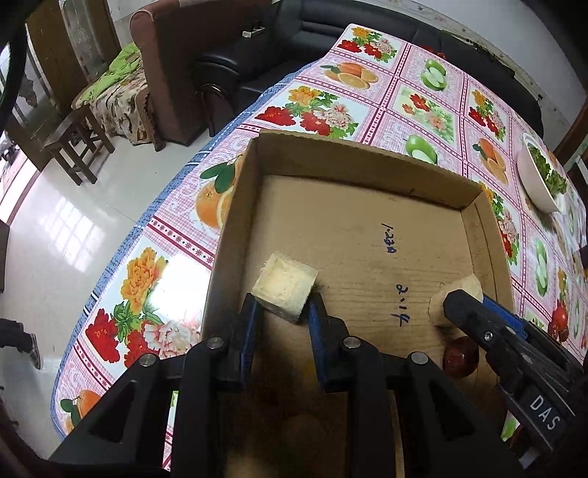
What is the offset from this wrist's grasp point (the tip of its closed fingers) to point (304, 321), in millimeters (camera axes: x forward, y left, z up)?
(-5, -13, -12)

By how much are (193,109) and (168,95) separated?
7.86 inches

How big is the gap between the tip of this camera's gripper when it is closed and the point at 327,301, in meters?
0.027

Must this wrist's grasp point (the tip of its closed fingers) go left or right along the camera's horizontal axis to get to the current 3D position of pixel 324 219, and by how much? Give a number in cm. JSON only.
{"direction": "right", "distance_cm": 2.9}

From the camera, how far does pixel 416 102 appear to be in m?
0.236

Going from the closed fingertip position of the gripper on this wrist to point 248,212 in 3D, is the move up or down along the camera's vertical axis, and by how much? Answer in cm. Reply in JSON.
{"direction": "up", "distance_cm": 5.3}

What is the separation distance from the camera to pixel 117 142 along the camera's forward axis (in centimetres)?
130.1

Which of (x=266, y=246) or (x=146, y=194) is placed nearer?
(x=266, y=246)

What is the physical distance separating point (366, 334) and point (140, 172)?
148.0cm

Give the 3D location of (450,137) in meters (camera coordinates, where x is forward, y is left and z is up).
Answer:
(0.214, -0.220, 0.136)

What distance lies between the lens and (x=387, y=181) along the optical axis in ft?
0.517

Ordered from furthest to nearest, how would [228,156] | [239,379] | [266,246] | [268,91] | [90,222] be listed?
[90,222], [268,91], [228,156], [266,246], [239,379]

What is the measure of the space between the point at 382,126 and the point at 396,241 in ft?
0.460

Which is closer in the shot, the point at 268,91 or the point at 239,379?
the point at 239,379

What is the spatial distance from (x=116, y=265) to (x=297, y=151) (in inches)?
6.28

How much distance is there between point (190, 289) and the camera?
13.1 centimetres

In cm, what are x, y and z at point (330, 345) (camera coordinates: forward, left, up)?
(7.6, -1.8, -3.9)

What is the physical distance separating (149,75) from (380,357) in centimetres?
131.3

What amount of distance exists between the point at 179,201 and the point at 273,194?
0.073 m

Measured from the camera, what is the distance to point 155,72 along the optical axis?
2.416ft

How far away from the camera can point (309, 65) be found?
0.851ft

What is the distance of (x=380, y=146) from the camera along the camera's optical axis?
0.640 feet

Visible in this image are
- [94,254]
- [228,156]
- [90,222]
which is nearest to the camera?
[228,156]

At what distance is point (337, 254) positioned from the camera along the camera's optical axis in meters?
0.143

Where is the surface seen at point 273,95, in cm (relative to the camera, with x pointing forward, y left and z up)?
(22.2, 1.0, 16.7)

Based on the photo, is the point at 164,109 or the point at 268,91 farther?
the point at 164,109

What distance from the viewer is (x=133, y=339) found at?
11.5cm
